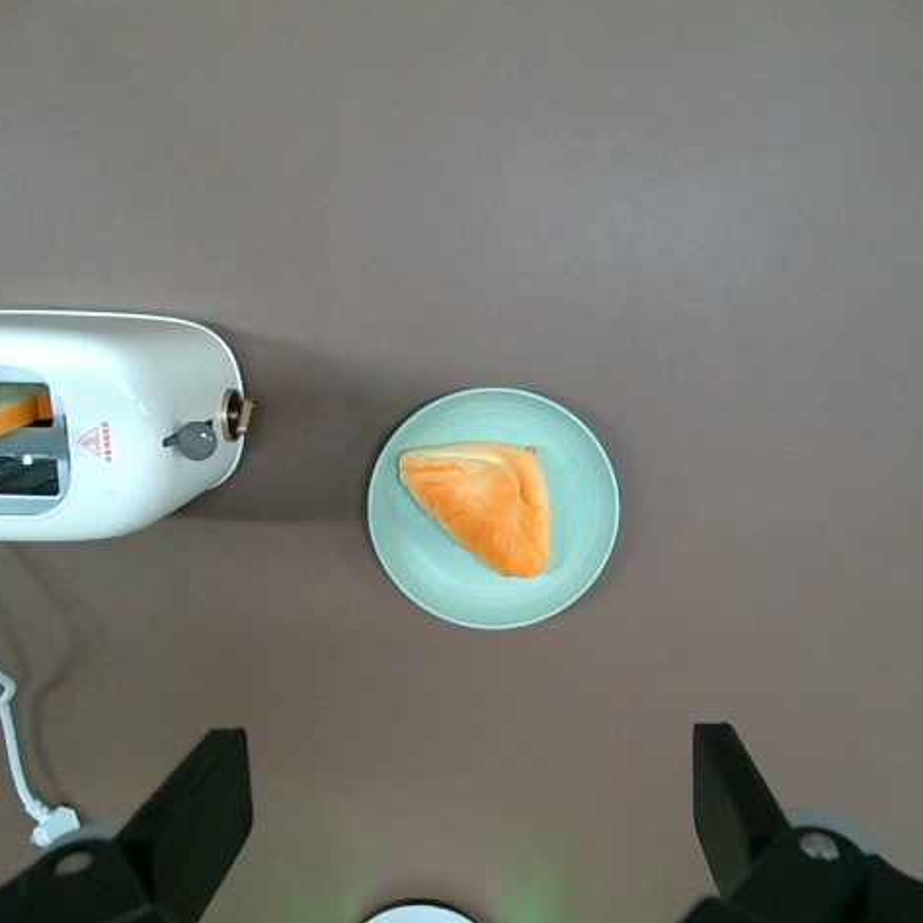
[INFO] the cream-white toaster observed depth (cm): 44.1
[INFO] object width the plate (cm): 20.0
